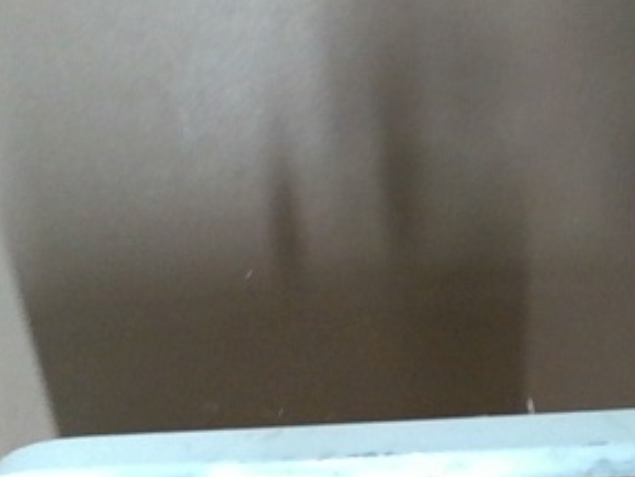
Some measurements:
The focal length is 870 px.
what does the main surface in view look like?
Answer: It's a plain brownish surface with soft dark shadows across it.
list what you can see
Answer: brown surface, shadows, pale rim, a few small light marks
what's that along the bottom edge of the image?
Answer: It's a pale grey-white edge or rim with a rounded left corner, but I can't tell what it belongs to.
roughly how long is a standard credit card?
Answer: A standard credit card is about 8.6 cm long.
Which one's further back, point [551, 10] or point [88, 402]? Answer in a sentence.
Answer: Measured from the camera, the farther of point [551, 10] and point [88, 402] is point [88, 402].
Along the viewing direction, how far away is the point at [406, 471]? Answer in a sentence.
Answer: In this image, the depth of the point at [406, 471] is roughly 15.2 cm.
